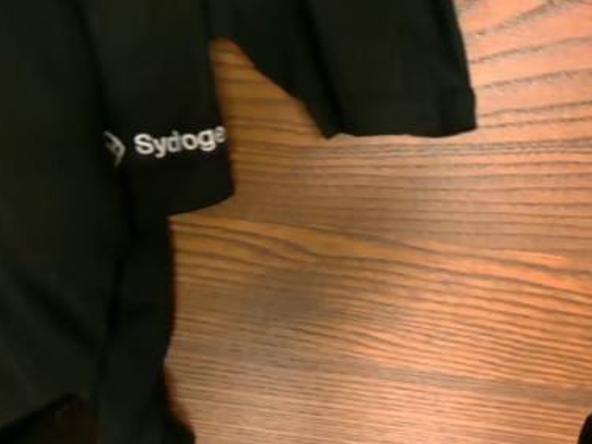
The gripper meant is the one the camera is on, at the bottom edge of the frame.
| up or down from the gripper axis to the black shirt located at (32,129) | Up. |
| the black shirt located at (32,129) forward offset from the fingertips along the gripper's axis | 13.9 centimeters. |
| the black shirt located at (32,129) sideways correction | Left: 12.9 centimeters. |
